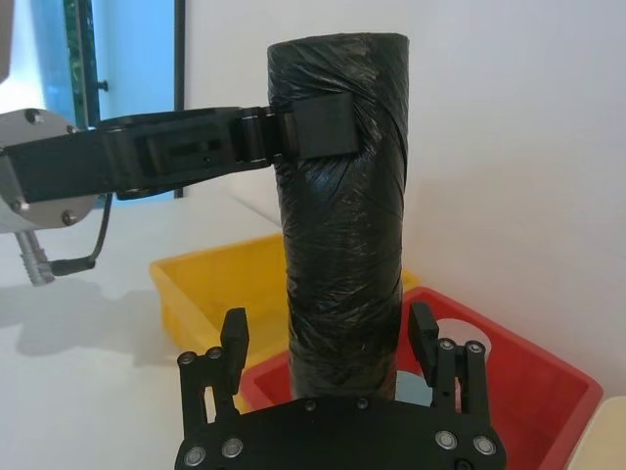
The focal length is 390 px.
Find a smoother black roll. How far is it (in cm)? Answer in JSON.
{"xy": [342, 203], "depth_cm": 12.2}
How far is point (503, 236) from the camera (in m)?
0.401
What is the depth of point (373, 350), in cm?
14.3
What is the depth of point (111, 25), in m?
1.146
